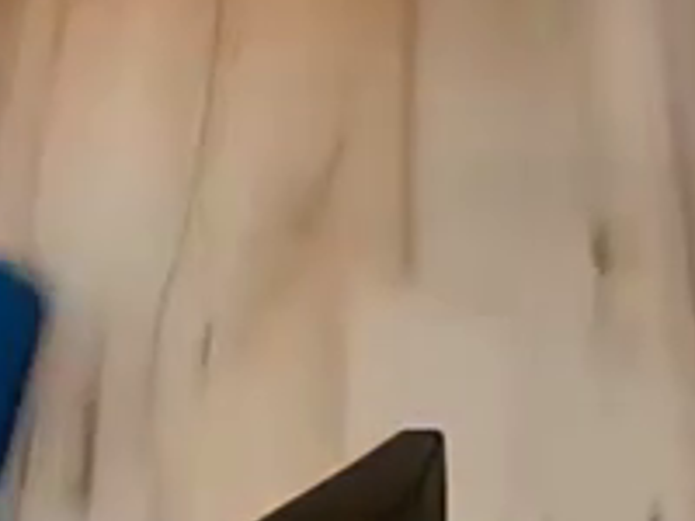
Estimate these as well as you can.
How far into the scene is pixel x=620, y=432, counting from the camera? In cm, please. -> 27.3 cm.
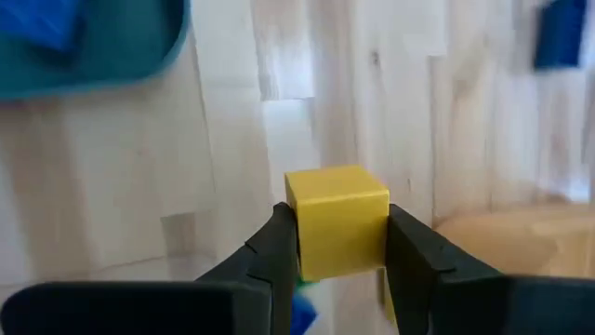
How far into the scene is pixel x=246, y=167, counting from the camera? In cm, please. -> 24.2 cm.
